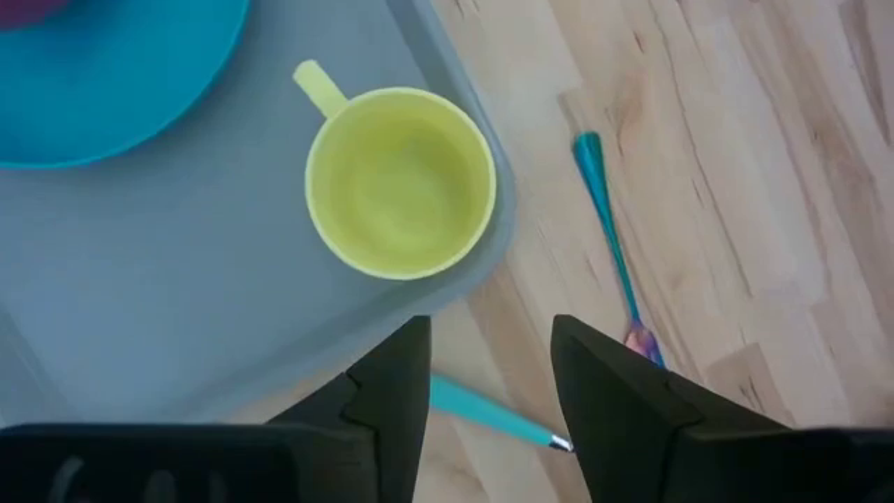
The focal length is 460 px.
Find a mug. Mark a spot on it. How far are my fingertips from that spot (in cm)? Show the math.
Where the fingertips would meet: at (492, 331), depth ~ 10.9 cm
Mug: at (401, 182), depth ~ 28.6 cm
Ahead = object depth - fingertip depth = 28.6 - 10.9 = 17.7 cm
Right of the fingertips ~ -4.0 cm
Down from the fingertips ~ -6.3 cm
Straight-line distance = sqrt(ahead**2 + right**2 + down**2) = sqrt(17.7**2 + (-4.0)**2 + (-6.3)**2) = 19.2 cm
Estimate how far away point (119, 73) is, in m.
0.27
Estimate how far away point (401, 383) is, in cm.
7.2
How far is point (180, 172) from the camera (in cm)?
28.6
